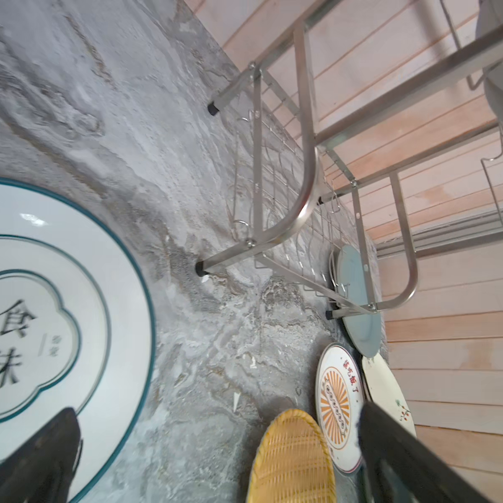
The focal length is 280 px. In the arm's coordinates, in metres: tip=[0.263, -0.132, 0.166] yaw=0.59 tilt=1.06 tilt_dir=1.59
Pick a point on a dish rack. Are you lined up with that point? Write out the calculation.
Dish rack: at (306, 212)
Spot straight below the gripper: (61, 397)
Offset right in the picture ≈ 0.123 m
Offset up in the picture ≈ 0.130 m
Picture right, in the arm's axes = (cos(yaw), sin(yaw)) = (cos(0.59), sin(0.59)) = (0.831, 0.556)
Picture up, in the arm's axes = (-sin(yaw), cos(yaw)) = (-0.556, 0.831)
Move = offset right × picture right + offset up × picture up = 0.123 × (0.831, 0.556) + 0.130 × (-0.556, 0.831) = (0.030, 0.176) m
New position = tip + move = (0.263, -0.132) + (0.030, 0.176) = (0.293, 0.044) m
Distance to move = √(0.030² + 0.176²) = 0.179 m
Lined up (within 0.02 m)? 0.179 ≥ 0.02, so no
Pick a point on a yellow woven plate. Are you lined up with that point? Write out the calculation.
Yellow woven plate: at (291, 470)
Spot straight below the gripper: (61, 397)
Offset right in the picture ≈ 0.272 m
Offset up in the picture ≈ -0.090 m
Picture right, in the arm's axes = (cos(yaw), sin(yaw)) = (cos(0.59), sin(0.59)) = (0.831, 0.556)
Picture up, in the arm's axes = (-sin(yaw), cos(yaw)) = (-0.556, 0.831)
Move = offset right × picture right + offset up × picture up = 0.272 × (0.831, 0.556) + (-0.090) × (-0.556, 0.831) = (0.276, 0.076) m
New position = tip + move = (0.263, -0.132) + (0.276, 0.076) = (0.539, -0.056) m
Distance to move = √(0.276² + 0.076²) = 0.286 m
Lined up (within 0.02 m)? 0.286 ≥ 0.02, so no
